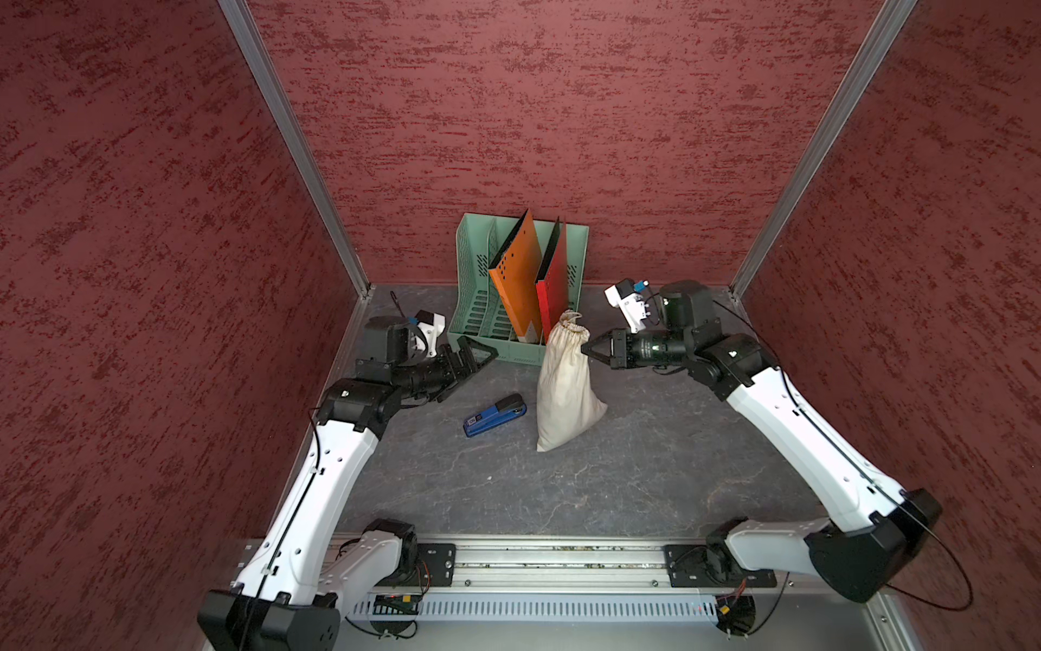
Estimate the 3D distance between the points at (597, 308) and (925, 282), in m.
0.704
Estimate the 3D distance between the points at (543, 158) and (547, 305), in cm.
36.2
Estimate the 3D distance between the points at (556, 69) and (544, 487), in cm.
87.0
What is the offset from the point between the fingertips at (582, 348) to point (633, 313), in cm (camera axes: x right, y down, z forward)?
7.6, -6.1, -5.5
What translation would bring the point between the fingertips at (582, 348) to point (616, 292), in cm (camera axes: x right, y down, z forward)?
5.0, -9.6, -4.4
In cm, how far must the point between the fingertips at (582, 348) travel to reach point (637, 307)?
12.2
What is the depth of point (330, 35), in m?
0.755
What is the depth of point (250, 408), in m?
0.782
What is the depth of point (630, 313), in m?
0.638
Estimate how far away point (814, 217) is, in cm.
94.7
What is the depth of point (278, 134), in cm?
86.8
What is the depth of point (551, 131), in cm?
88.9
